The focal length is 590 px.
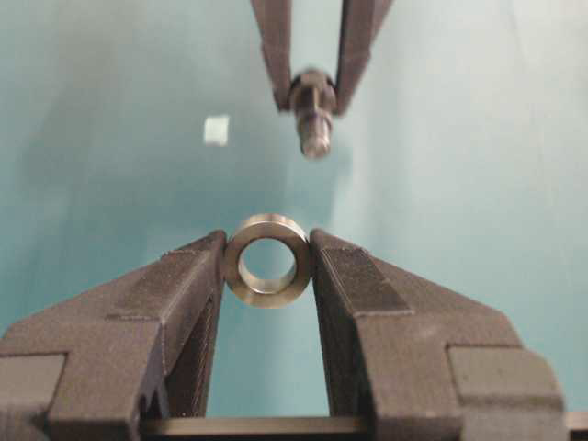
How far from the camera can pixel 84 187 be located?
27.9 centimetres

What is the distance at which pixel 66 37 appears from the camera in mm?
318

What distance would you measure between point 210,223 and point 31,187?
86 mm

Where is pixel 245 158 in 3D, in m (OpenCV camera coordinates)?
(-0.019, -0.030, 0.300)

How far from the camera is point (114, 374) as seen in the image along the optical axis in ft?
0.238

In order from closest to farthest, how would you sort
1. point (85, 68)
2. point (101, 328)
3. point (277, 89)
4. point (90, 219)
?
point (101, 328) < point (277, 89) < point (90, 219) < point (85, 68)

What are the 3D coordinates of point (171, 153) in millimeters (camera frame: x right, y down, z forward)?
(-56, -32, 294)

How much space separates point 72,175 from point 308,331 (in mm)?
134

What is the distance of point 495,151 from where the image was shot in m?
0.328

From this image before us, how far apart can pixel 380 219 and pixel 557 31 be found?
0.651 ft

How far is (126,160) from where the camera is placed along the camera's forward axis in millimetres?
289

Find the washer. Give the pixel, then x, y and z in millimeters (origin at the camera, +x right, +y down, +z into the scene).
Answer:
(267, 259), at (-7, 20, 274)

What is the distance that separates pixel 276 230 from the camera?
15.9 cm

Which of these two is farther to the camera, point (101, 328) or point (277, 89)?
point (277, 89)

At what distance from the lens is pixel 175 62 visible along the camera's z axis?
0.321 m

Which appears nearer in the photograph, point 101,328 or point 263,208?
point 101,328

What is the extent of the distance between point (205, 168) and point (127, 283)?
194 mm

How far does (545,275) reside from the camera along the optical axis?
295 millimetres
